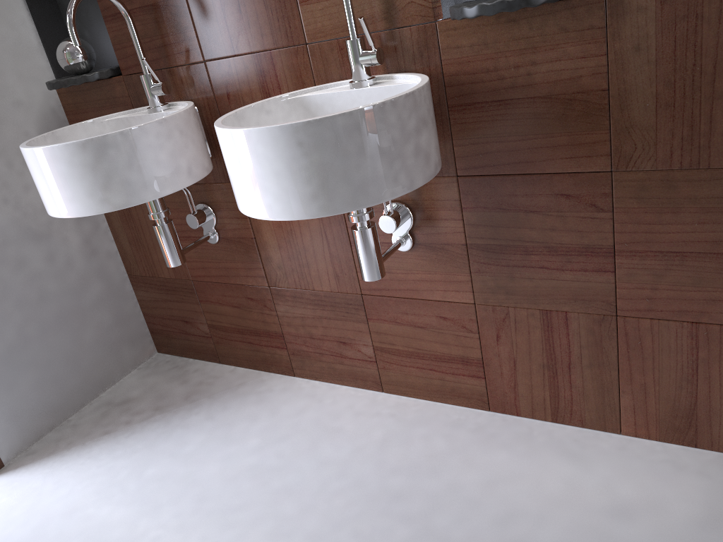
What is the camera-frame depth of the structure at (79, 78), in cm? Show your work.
Edge pixels: (46, 86), (120, 70)
Real size parallel to the image plane ≈ 21.8 cm
Size in pixels = √((120 - 46)² + (86 - 70)²) = 76 px
Focal length ≈ 630 px
Distance from the camera = focal length × real size / size in pixels = 630 × 21.8 / 76 = 180.7 cm
